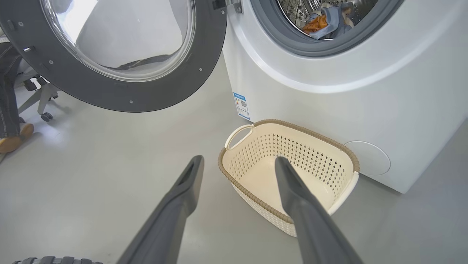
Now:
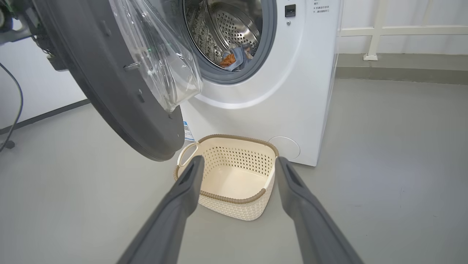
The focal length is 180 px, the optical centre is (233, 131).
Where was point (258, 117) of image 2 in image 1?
[341, 110]
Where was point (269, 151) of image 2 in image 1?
[342, 157]
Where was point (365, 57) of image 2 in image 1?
out of view
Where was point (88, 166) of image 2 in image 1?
[147, 122]
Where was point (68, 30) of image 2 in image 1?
out of view
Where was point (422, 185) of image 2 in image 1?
out of view
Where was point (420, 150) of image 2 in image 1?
out of view
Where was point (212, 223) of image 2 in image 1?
[250, 221]
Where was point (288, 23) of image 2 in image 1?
out of view
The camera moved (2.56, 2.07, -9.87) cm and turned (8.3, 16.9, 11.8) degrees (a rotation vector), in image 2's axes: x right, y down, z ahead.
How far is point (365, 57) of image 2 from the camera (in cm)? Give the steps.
In image 1: out of view, so can't triangulate
Depth by eye ≈ 85.9 cm
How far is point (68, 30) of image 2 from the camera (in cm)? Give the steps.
In image 1: out of view, so can't triangulate
Depth by eye ≈ 16.3 cm
